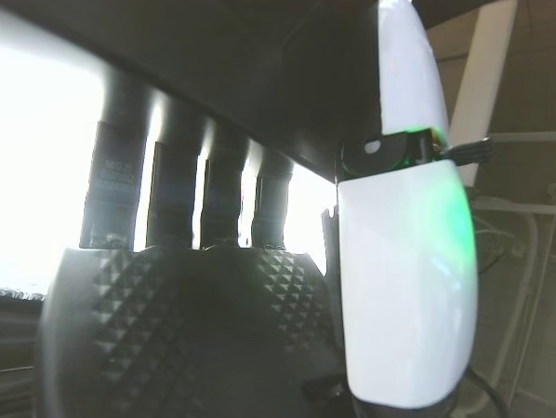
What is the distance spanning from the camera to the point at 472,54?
62.32 inches

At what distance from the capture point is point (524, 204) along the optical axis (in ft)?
4.529

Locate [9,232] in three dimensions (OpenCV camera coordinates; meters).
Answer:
(-0.255, 0.022, 0.292)

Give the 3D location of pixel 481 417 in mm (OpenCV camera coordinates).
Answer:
(993, 1015, 1370)

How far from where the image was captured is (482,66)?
5.063 feet

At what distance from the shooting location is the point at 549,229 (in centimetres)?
134.5

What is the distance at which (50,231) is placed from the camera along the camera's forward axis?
312 millimetres

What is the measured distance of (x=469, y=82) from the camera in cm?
156.6

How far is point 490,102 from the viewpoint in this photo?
4.860 ft

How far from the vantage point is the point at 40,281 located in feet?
1.044

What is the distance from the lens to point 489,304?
1.462 metres
